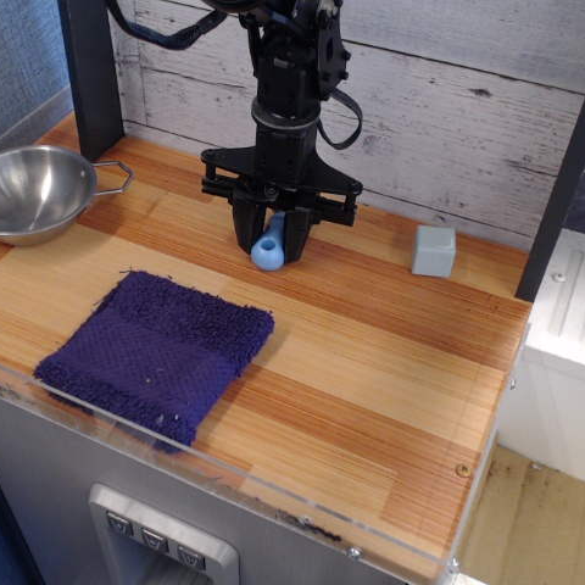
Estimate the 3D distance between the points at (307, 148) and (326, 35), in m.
0.09
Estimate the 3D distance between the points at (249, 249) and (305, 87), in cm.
13.0
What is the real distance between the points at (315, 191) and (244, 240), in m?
0.06
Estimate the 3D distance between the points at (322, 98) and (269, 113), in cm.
3.1
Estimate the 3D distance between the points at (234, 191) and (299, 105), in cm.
8.0
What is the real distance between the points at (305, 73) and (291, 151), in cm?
5.2
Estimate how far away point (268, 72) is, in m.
0.40
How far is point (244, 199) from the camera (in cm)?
46.3
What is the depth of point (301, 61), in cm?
39.3
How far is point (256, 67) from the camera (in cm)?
41.3
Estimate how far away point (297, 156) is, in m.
0.43
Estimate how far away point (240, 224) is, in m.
0.48
